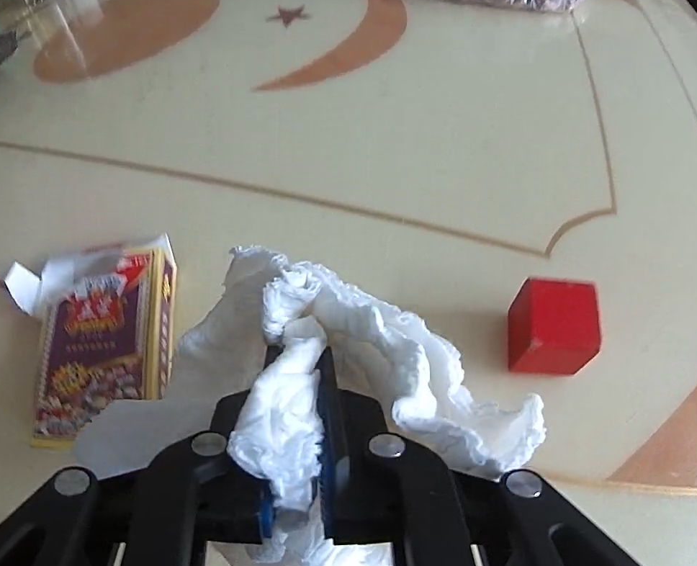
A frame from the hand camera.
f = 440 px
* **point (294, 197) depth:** 21.8cm
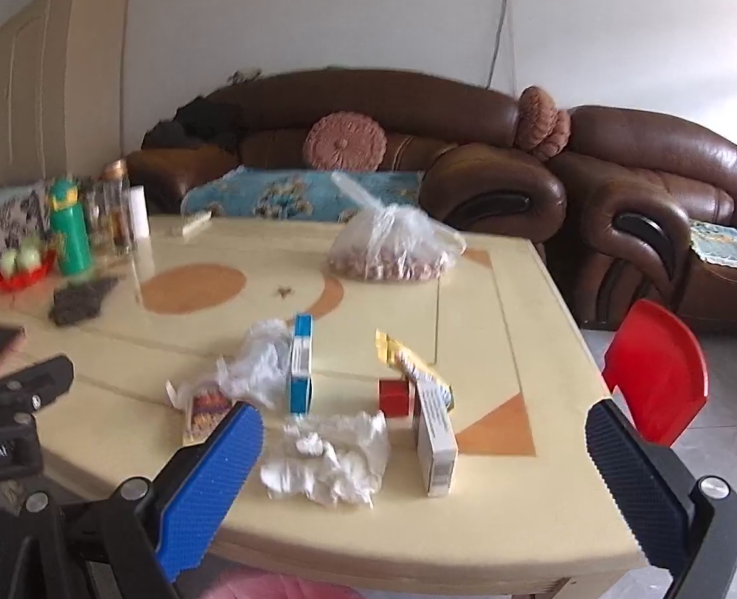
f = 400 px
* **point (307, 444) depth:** 29.6cm
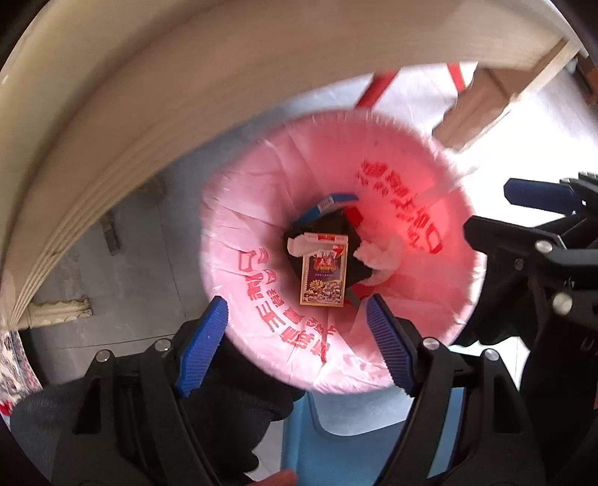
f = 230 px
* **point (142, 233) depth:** 51.2cm
